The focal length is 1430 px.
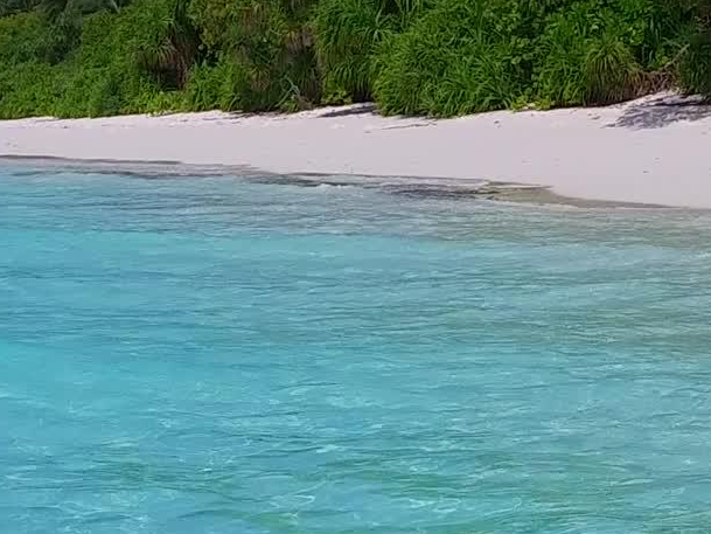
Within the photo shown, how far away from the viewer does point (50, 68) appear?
1957 inches

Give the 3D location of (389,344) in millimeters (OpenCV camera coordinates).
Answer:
(155, 360, 6760)

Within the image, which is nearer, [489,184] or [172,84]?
[489,184]

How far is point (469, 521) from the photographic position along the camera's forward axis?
4.10 metres

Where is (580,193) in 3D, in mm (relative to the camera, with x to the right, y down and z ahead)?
(2303, -758, 14791)

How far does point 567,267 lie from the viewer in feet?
30.0

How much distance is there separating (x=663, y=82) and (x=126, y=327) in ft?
50.6

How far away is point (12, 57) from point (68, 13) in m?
3.31

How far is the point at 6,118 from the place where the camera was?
4942 cm

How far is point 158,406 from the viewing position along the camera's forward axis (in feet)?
18.4

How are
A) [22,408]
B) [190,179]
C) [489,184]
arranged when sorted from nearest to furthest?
[22,408] → [489,184] → [190,179]

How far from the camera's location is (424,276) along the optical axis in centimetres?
897

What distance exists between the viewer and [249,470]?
4707 millimetres

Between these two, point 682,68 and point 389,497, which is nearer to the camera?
point 389,497

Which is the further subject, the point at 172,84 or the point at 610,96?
the point at 172,84

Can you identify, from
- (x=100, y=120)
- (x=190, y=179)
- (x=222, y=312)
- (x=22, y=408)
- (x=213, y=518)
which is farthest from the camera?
(x=100, y=120)

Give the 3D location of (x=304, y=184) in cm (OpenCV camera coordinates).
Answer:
(-65, -104, 1790)

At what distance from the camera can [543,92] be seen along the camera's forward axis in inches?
880

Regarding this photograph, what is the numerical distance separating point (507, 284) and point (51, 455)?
4.09m

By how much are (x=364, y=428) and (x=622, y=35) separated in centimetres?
1707

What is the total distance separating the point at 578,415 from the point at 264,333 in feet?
7.34

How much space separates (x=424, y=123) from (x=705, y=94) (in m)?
5.14

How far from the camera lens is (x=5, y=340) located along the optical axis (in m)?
7.09
